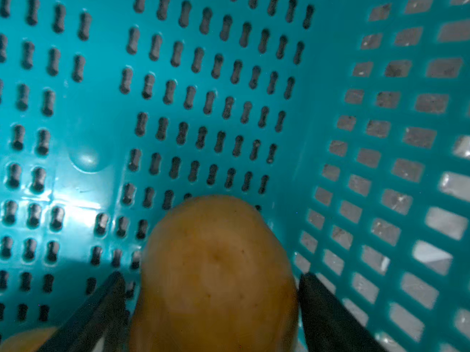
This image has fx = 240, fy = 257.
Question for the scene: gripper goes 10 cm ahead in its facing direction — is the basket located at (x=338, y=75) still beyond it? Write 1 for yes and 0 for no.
0
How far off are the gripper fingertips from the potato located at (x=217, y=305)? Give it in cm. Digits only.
2.3
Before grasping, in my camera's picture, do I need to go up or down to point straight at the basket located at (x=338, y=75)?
up
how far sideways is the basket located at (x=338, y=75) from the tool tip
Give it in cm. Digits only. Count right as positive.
5.4
